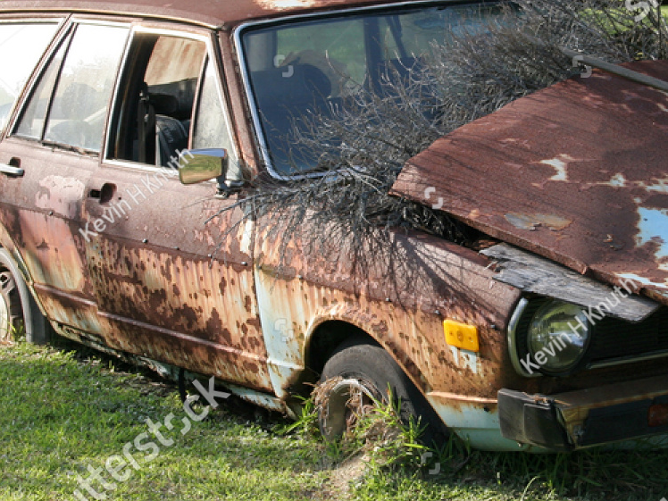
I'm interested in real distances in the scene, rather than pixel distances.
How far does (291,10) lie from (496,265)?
1668 mm

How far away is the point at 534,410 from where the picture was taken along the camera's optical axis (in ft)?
11.8

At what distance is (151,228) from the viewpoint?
4993 mm

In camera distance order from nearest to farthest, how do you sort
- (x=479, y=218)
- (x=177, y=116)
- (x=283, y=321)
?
1. (x=479, y=218)
2. (x=283, y=321)
3. (x=177, y=116)

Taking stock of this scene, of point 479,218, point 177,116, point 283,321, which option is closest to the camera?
point 479,218

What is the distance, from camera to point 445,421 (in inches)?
158

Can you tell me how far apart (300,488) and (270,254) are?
0.84m

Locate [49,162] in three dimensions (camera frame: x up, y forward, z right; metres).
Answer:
(0.40, 5.62, -1.28)

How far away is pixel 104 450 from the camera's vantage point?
4.85 meters

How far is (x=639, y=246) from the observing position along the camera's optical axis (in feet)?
11.9

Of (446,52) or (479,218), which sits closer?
(479,218)

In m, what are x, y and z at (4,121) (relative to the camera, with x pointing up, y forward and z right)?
(0.63, 6.06, -1.59)

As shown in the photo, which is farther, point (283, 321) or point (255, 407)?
point (255, 407)

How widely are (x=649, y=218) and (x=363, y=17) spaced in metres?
1.72

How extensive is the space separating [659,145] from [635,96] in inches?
15.0

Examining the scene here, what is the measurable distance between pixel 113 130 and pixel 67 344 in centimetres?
144

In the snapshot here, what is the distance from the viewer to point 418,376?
402cm

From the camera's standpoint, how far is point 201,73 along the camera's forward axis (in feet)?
16.1

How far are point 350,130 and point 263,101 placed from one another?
1.61 ft

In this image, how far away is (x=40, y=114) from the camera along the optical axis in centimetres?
579

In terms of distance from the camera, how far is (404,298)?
156 inches

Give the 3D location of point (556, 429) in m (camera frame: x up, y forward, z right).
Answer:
(-0.53, 3.59, 0.66)

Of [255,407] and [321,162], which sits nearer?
[321,162]
